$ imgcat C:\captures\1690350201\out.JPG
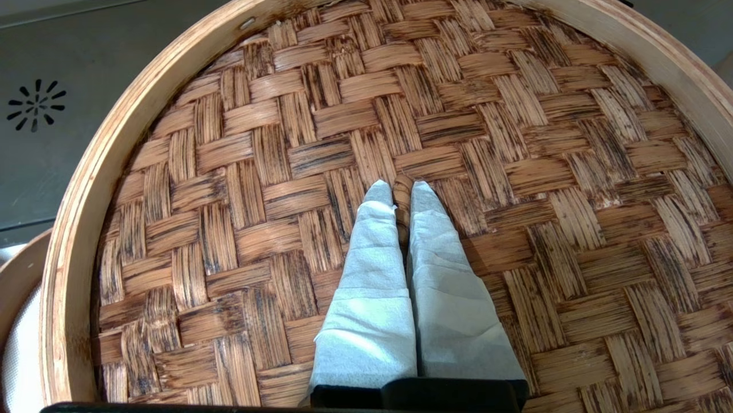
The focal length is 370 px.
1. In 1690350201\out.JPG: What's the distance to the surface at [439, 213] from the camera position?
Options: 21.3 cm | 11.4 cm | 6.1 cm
11.4 cm
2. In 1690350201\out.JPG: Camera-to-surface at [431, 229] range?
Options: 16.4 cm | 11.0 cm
11.0 cm
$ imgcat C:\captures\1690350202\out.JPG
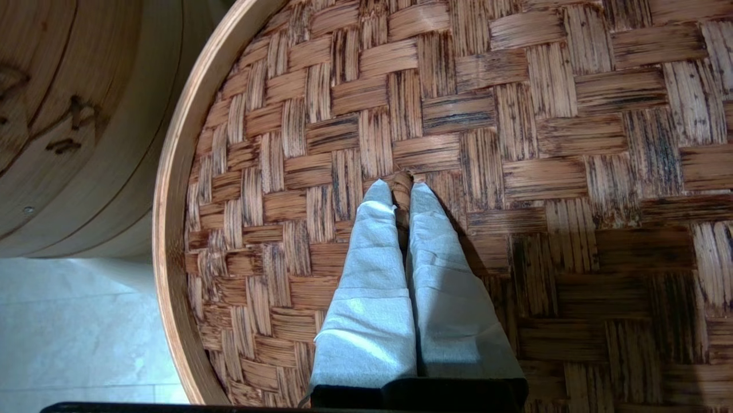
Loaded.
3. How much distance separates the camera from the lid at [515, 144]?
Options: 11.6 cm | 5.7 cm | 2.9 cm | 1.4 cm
11.6 cm
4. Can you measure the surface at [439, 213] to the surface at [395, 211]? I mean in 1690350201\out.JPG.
1.5 cm
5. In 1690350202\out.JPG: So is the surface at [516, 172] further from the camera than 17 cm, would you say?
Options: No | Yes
No
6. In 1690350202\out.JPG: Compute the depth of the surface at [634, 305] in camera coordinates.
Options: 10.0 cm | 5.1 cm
10.0 cm
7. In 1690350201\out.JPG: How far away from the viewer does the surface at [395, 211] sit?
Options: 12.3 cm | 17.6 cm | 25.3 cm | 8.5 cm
12.3 cm
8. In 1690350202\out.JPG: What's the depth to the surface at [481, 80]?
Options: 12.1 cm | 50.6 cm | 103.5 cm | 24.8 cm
12.1 cm
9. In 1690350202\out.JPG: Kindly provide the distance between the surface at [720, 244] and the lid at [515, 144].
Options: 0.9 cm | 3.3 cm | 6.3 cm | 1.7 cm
6.3 cm
